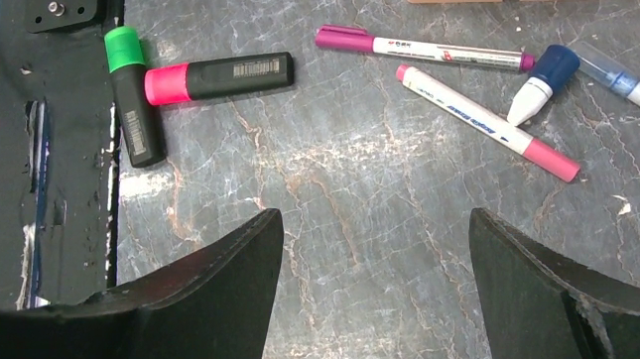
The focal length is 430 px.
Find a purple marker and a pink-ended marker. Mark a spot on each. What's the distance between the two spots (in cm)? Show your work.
Purple marker: at (345, 38), depth ≈ 28.2 cm
Pink-ended marker: at (415, 79), depth ≈ 26.7 cm
Difference in the image plane ≈ 5.4 cm
Depth difference = 28.2 - 26.7 = 1.5 cm
Straight-line distance = √(difference in the image plane² + depth difference²) = √(5.4² + 1.5²) = 5.6 cm
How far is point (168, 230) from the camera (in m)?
0.295
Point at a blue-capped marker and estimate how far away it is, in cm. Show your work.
Position in the image: (559, 62)
Edge pixels: (515, 125), (568, 49)
Span in pixels = √((568 - 515)² + (125 - 49)²) = 93 px
True span ≈ 5.2 cm
Distance from the camera = focal length × true span / span in pixels = 430 × 5.2 / 93 = 24.0 cm
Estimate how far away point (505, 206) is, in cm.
25.2
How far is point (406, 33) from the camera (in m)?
0.284
